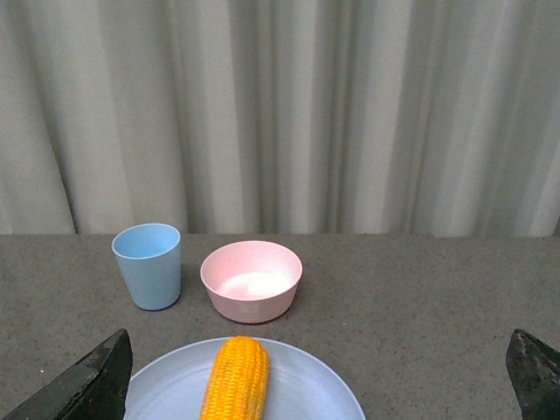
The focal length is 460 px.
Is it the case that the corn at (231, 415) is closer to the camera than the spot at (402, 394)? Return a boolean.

true

